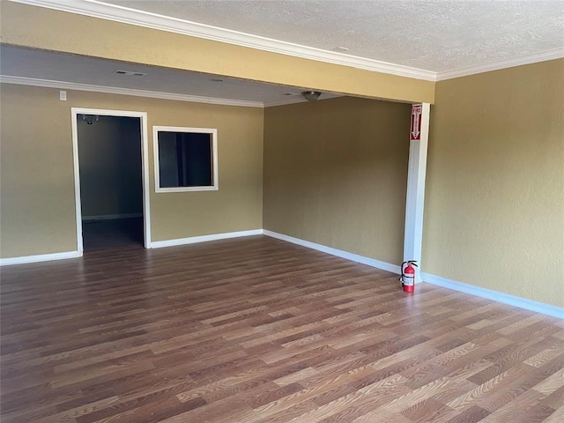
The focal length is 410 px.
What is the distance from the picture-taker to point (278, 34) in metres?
3.20

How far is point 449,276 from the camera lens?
15.8 ft

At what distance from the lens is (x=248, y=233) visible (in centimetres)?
774

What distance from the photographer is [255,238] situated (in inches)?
295

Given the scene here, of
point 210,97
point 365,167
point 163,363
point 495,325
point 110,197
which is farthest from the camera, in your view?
point 110,197

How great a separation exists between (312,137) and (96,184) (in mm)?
5176

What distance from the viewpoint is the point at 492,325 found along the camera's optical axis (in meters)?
3.74

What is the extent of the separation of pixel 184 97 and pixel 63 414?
5217mm

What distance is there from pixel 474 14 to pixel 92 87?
16.3 feet

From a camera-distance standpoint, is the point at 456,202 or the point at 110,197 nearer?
the point at 456,202

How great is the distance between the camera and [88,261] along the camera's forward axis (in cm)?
574

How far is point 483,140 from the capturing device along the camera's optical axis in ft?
14.3

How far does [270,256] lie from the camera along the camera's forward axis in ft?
20.3

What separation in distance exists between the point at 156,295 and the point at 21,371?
1652 millimetres

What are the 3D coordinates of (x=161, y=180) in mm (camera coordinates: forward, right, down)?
(8664, -2548, -663)

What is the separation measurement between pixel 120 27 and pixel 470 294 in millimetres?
4261

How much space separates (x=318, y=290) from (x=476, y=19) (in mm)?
3037

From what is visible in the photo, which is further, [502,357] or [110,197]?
[110,197]

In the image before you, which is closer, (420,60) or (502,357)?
(502,357)

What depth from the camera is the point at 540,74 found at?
3.86 meters

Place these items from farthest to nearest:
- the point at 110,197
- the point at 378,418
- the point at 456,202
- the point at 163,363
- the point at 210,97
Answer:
the point at 110,197, the point at 210,97, the point at 456,202, the point at 163,363, the point at 378,418

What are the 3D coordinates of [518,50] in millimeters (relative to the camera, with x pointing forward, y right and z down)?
(3693, 2136, -1452)

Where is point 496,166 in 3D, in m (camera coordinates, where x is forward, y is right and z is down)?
(4.25, 2.23, -0.46)
